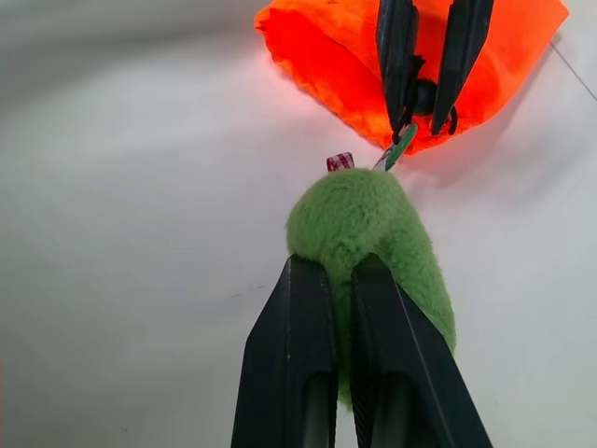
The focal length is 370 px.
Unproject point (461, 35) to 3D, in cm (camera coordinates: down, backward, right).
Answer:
(-6.6, -12.9, 5.9)

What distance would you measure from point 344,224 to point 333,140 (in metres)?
0.142

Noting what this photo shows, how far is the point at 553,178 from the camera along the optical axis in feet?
0.763

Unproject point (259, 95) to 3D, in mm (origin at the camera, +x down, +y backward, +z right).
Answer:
(-75, -216, -20)

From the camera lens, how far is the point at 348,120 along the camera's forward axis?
0.705 feet

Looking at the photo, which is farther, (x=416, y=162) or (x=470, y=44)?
(x=416, y=162)

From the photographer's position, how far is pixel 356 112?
0.698 feet

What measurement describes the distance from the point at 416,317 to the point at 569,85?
0.304 metres

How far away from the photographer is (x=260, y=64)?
0.737 ft

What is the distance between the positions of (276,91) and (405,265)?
16.4cm

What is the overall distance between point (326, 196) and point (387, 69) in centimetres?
8.6

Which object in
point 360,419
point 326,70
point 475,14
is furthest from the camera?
point 326,70

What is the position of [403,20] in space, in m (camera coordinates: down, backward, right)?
(-0.075, -0.136, 0.041)

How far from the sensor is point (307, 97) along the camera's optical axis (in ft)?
0.728

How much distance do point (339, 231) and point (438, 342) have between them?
1.12 inches

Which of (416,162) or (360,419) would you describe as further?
(416,162)

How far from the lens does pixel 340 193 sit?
83 millimetres

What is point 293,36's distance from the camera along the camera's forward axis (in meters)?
0.199

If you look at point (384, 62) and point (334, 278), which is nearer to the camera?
point (334, 278)

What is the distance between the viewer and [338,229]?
79mm

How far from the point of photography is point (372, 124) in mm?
211

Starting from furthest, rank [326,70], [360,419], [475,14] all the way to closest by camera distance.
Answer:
[326,70] > [475,14] > [360,419]
